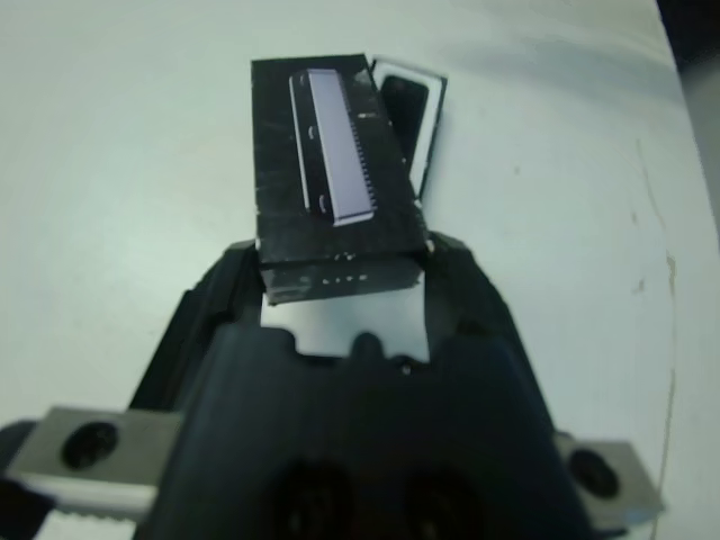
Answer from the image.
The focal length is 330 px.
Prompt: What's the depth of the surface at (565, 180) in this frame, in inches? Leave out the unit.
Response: 9

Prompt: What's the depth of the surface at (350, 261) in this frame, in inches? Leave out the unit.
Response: 4

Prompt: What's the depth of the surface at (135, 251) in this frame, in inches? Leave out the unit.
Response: 7

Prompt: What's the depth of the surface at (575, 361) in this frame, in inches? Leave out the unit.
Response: 7

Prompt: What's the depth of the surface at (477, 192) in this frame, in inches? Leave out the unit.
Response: 8

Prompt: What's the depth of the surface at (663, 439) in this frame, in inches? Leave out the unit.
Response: 6

